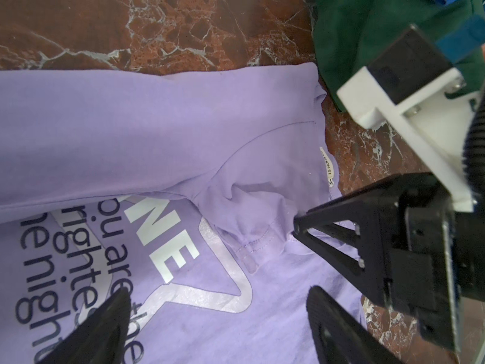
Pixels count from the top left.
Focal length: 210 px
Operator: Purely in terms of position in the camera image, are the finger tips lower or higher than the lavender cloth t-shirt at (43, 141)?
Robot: lower
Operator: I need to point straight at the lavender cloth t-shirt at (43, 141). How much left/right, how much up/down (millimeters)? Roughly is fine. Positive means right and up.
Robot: -116, 49
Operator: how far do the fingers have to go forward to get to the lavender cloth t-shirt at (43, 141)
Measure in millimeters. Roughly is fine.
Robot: 73
